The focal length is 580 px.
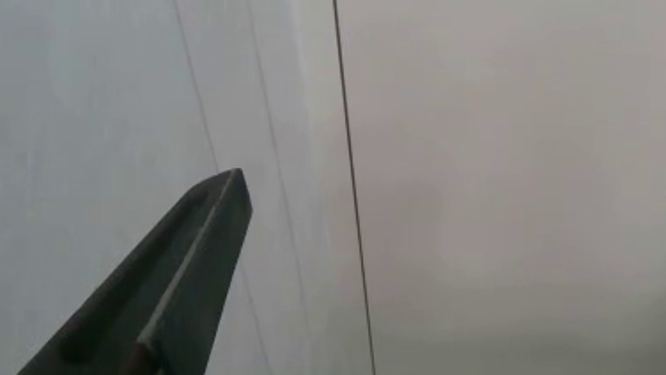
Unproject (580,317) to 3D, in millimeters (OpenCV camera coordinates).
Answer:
(319, 168, 702)

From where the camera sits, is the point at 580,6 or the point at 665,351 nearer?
the point at 580,6

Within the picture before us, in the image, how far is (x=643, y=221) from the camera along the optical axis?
604mm

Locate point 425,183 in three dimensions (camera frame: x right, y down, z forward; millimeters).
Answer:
(99, -5, 601)

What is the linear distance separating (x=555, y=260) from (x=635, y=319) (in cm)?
14.8

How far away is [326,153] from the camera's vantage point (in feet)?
1.929

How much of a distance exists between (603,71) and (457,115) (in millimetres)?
143

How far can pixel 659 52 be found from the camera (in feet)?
1.622

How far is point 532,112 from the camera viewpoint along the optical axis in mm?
544

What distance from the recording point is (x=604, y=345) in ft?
2.358

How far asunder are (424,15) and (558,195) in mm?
247

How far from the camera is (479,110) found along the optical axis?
1.795 ft

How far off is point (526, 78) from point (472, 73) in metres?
0.053

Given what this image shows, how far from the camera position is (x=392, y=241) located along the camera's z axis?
2.136 ft

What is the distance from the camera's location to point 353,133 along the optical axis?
57.2cm

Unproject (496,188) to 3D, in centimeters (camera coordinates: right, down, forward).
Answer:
(17.4, 0.1, 59.6)

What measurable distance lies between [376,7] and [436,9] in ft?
0.171

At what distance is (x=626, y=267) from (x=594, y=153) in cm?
17.6

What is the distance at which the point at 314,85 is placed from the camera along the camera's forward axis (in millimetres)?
545
